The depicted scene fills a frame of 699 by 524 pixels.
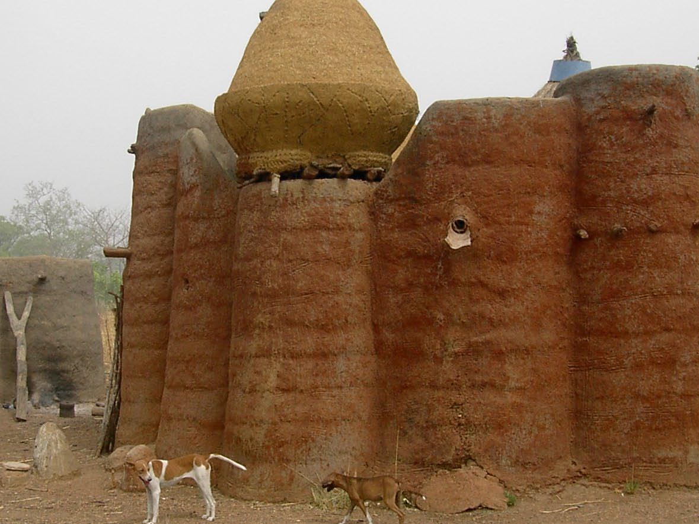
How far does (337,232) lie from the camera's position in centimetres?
860

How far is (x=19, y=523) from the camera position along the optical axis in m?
7.89

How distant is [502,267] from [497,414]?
1.23 metres

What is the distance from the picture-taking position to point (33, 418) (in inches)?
600

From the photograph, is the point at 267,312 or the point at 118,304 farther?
the point at 118,304

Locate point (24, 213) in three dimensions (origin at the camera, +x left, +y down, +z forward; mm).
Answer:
(21334, -3164, 61821)

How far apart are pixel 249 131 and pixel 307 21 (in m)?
1.29

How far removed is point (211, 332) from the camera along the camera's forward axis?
949cm

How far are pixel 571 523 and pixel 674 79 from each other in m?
3.90

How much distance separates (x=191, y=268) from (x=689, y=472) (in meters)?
4.98

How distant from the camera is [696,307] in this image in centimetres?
822

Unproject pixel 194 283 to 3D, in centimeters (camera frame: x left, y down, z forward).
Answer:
(157, 22, 966)

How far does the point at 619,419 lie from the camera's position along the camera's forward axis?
323 inches

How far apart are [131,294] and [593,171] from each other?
5.34 meters

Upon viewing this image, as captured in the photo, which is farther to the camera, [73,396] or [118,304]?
[73,396]

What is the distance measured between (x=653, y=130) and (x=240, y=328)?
4054 mm

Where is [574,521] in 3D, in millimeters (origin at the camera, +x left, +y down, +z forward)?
(-1711, 1977, 7437)

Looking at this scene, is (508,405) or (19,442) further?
(19,442)

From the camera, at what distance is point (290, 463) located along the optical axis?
27.3 ft

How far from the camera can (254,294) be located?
28.4ft

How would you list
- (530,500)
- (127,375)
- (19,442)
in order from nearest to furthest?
(530,500) < (127,375) < (19,442)

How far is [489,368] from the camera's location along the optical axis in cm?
815

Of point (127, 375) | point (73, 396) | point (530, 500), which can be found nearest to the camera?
point (530, 500)
